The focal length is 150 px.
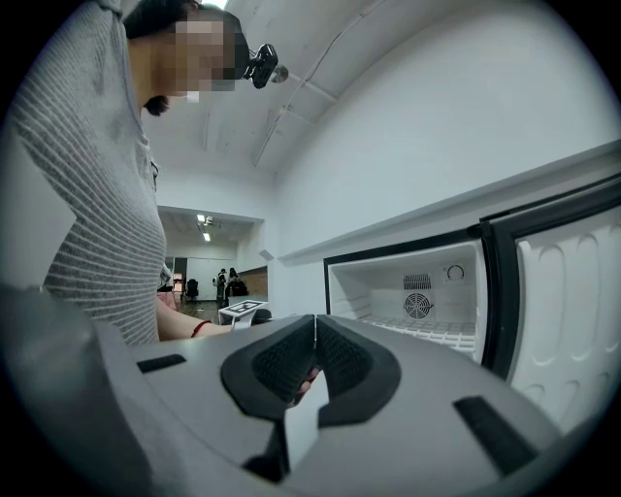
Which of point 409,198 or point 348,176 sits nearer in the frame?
point 409,198

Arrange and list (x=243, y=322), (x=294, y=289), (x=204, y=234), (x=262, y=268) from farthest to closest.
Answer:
(x=204, y=234) > (x=262, y=268) > (x=294, y=289) > (x=243, y=322)

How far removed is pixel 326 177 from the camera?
1391mm

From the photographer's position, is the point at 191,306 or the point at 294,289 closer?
the point at 294,289

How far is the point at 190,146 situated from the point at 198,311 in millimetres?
4024

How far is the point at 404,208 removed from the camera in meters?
0.786

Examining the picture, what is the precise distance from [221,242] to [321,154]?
4.961 metres

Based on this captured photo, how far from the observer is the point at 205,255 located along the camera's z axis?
4.464m

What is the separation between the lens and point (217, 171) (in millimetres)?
2003

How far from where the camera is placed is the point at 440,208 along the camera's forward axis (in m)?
0.677

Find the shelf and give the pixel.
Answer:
(428, 329)

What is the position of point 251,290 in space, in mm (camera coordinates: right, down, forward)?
(-1745, 1275, 3826)

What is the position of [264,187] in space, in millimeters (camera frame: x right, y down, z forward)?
(-883, -1012, 2432)

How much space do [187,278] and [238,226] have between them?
8.229ft

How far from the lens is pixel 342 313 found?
0.438 metres

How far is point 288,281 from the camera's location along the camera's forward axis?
2167 millimetres

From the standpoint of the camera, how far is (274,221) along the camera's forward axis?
94.59 inches

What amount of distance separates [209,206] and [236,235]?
12.042 ft
